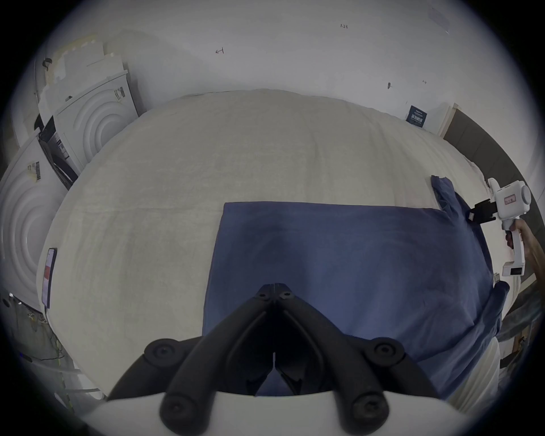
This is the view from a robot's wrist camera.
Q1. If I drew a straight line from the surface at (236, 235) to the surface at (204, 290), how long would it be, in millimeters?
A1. The estimated distance from the surface at (204, 290) to the surface at (236, 235) is 73 mm.

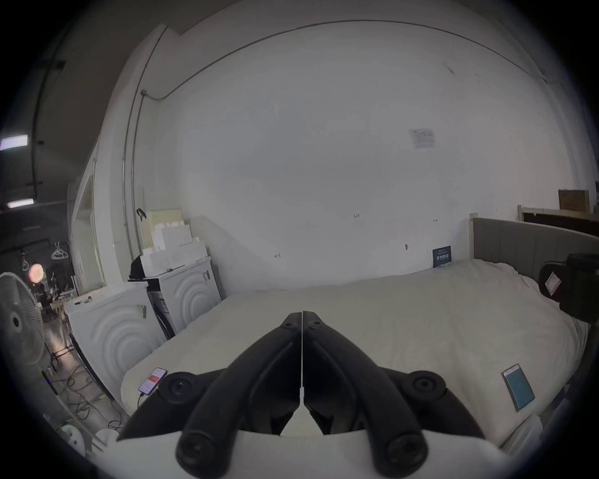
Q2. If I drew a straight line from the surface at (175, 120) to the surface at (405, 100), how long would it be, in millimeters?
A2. The estimated distance from the surface at (405, 100) to the surface at (175, 120) is 2428 mm.

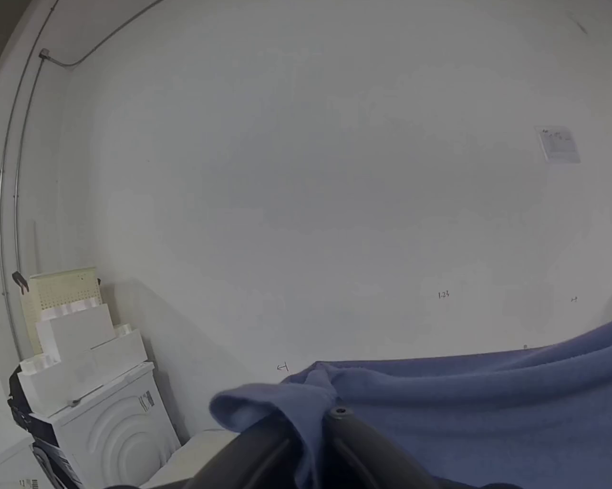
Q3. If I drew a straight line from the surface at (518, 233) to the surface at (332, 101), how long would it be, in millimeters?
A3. The estimated distance from the surface at (332, 101) to the surface at (518, 233) is 851 mm.

